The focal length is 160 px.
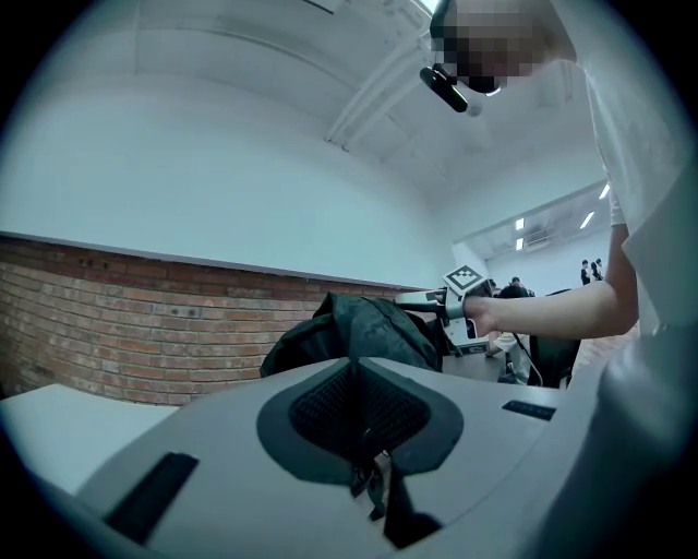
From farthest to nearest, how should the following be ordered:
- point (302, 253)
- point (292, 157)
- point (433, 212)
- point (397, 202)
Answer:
point (433, 212)
point (397, 202)
point (292, 157)
point (302, 253)

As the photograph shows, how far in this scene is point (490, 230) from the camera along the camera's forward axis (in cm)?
192.0

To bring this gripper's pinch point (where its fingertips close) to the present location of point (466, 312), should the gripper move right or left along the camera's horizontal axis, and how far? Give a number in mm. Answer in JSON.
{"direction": "right", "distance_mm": 192}

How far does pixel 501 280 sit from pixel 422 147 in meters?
5.164

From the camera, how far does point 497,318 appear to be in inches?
8.52

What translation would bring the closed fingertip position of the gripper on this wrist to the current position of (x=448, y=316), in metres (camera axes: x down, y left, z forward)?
(0.012, -0.159, 0.143)

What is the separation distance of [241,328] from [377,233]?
47.93 inches

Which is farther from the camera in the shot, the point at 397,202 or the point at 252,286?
the point at 397,202

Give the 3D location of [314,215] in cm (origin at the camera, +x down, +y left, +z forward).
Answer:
(-40.5, 23.5, 101.9)

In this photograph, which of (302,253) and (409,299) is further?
(302,253)

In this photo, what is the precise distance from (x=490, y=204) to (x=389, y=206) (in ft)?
5.274

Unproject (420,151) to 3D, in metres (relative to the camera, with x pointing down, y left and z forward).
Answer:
(-1.662, -0.911, 1.750)

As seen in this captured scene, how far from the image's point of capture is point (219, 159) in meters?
0.679

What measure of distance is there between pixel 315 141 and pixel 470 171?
2366 mm

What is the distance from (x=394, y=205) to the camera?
67.91 inches

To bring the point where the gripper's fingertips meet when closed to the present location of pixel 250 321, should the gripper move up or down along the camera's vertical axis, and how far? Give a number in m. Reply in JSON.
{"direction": "down", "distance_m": 0.170}

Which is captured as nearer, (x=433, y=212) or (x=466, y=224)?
(x=466, y=224)

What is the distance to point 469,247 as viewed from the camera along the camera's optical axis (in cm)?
349.2

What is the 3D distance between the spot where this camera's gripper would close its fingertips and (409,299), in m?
0.217

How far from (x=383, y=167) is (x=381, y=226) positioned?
101.3 centimetres

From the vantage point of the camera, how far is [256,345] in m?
0.738

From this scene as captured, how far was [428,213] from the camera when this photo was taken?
2.393 m

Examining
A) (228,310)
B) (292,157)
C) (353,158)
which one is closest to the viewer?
(228,310)

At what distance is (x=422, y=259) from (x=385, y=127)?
157.0cm

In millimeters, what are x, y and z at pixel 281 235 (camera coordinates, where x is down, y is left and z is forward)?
(-235, 379, 852)

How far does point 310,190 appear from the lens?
1043 mm

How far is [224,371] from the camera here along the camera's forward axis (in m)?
0.606
